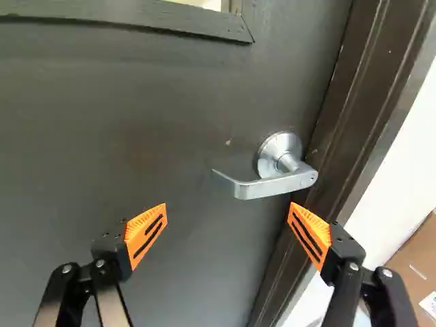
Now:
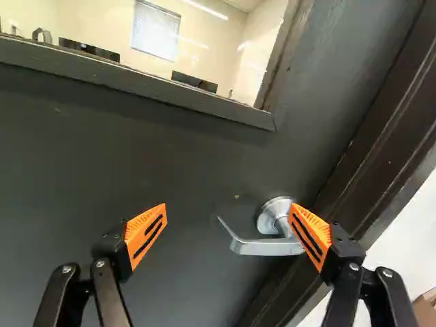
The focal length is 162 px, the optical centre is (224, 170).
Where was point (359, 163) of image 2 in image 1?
[356, 66]
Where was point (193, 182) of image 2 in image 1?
[173, 136]
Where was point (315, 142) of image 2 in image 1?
[302, 53]
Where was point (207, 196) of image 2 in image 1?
[194, 149]
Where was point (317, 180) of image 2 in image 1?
[312, 104]
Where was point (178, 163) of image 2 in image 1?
[147, 114]
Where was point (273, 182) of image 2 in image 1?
[265, 117]
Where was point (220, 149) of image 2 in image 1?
[192, 84]
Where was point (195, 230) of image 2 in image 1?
[193, 193]
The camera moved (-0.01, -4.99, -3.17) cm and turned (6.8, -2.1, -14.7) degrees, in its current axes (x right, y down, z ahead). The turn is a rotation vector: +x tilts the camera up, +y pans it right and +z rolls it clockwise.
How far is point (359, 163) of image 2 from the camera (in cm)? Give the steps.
Match in image 1: (356, 66)
Lens distortion: small
Corrected for the turn = (356, 66) rotated by (-6.8, 2.1, 14.7) degrees = (378, 124)
Shift in y = 124 − 163 = -39 px
Pixels from centre = 124 − 170 = -46 px
Depth = (focal length × move down − pixels from centre × move ahead) ÷ shift = (162 × (-4.99) − (-46) × (-3.17)) ÷ (-39) = (-808.38 − 145.82) ÷ (-39) = -954.2 ÷ (-39) = 24.5 cm
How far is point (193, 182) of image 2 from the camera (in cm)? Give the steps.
Match in image 1: (173, 136)
Lens distortion: small
Corrected for the turn = (173, 136) rotated by (-6.8, 2.1, 14.7) degrees = (188, 145)
Shift in y = 145 − 182 = -37 px
Pixels from centre = 145 − 170 = -25 px
Depth = (focal length × move down − pixels from centre × move ahead) ÷ shift = (162 × (-4.99) − (-25) × (-3.17)) ÷ (-37) = (-808.38 − 79.25) ÷ (-37) = -887.63 ÷ (-37) = 24.0 cm
